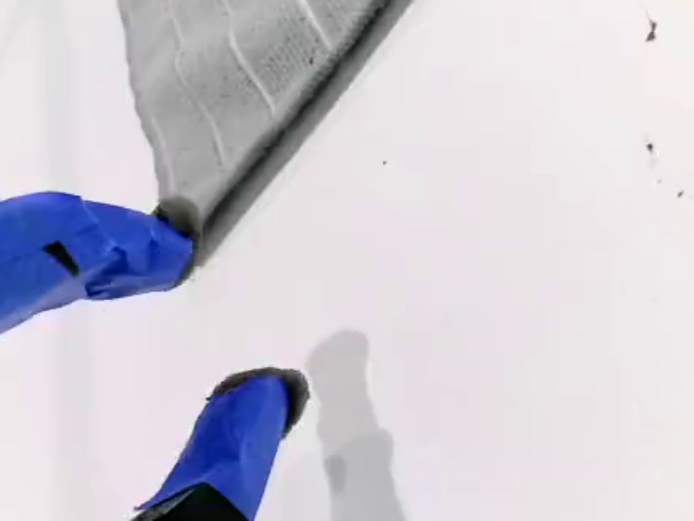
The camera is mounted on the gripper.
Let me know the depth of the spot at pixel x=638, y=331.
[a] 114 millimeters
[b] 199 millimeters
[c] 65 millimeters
[a] 114 millimeters

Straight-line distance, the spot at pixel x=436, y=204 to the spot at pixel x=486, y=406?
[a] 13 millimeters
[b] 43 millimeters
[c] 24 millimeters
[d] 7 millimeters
[b] 43 millimeters

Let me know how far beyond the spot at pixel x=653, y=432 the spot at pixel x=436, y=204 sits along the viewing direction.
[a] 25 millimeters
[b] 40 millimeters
[b] 40 millimeters

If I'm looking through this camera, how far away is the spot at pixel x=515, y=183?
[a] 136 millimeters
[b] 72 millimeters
[a] 136 millimeters

